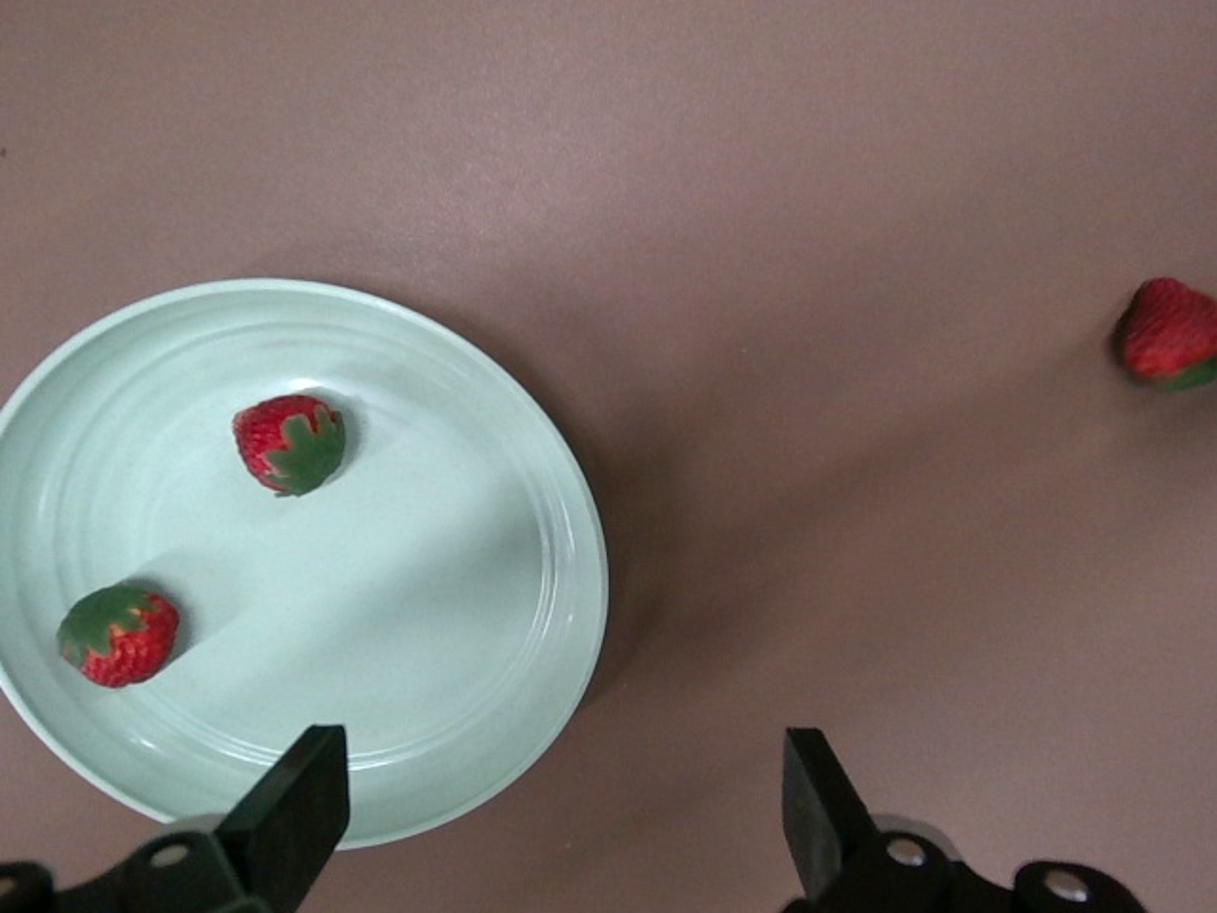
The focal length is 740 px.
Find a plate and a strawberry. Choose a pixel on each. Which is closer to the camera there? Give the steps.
Plate: at (415, 603), depth ~ 26.0 cm
Strawberry: at (289, 436), depth ~ 21.9 cm
Compare the depths: 21.9 < 26.0
Closer: strawberry
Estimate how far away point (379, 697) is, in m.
0.266
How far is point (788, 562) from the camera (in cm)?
27.4
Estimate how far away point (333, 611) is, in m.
0.258
